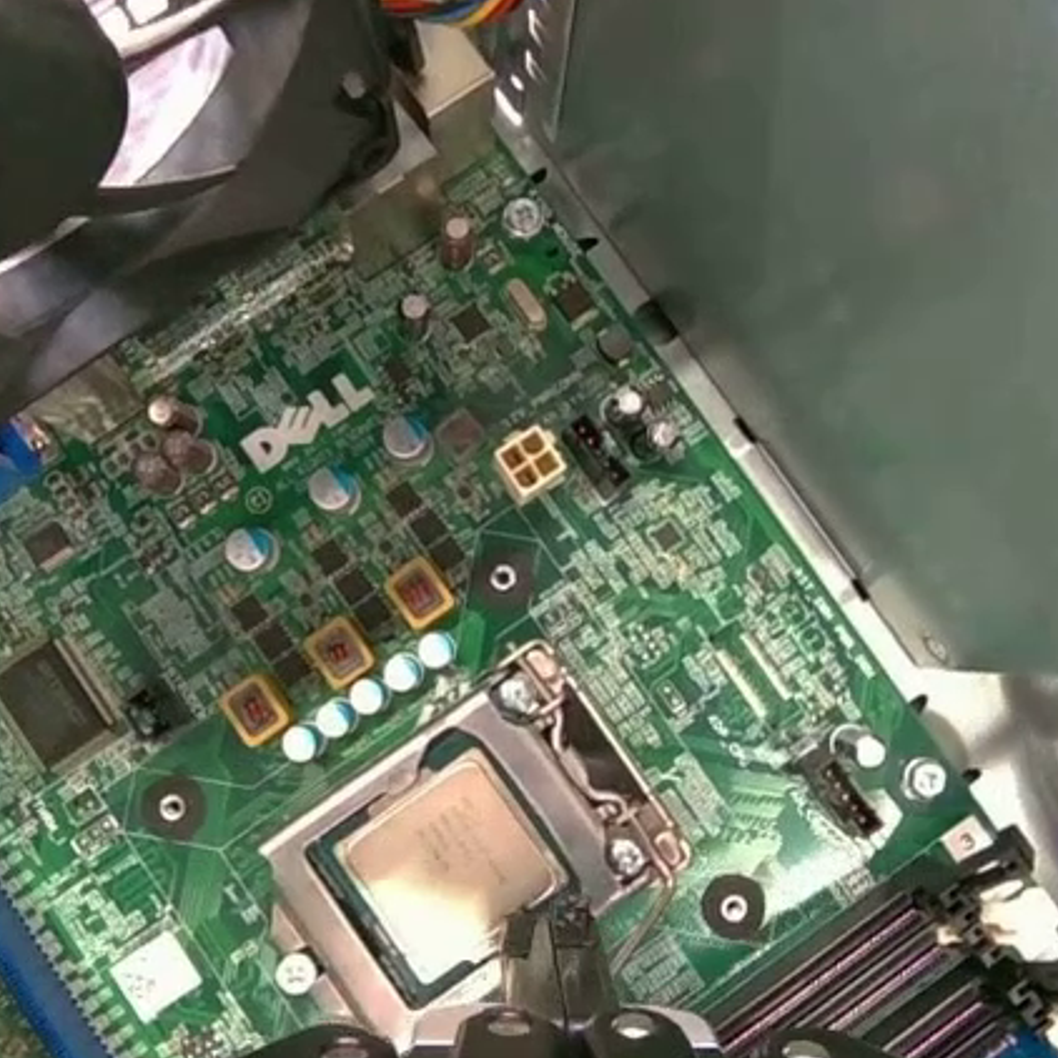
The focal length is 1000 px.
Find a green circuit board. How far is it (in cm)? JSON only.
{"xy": [693, 623], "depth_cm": 19.0}
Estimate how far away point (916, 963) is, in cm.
18.1
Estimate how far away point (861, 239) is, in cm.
12.8
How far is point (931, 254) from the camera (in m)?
0.117
